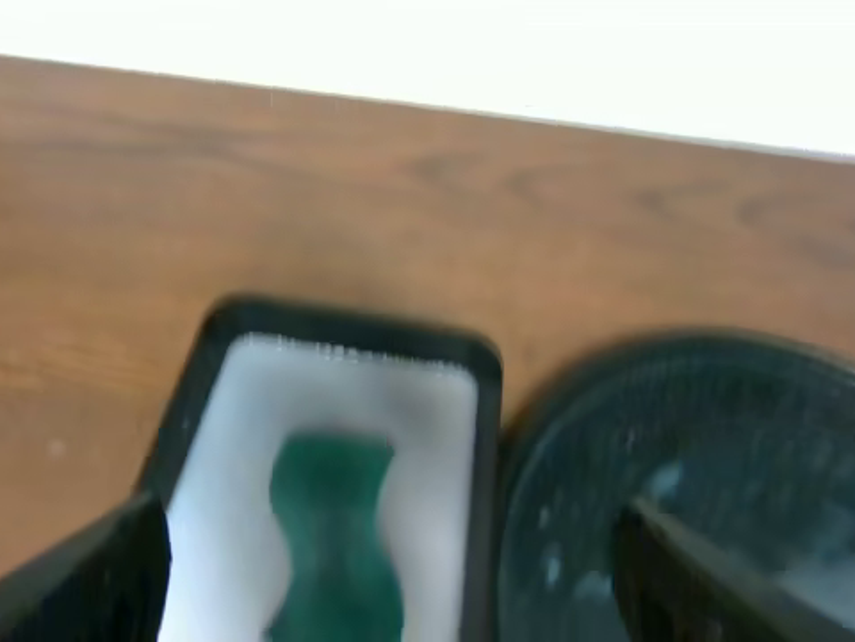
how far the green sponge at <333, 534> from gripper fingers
8.6 in

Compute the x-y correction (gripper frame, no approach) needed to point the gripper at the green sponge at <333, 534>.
1.1 in left, 6.2 in down

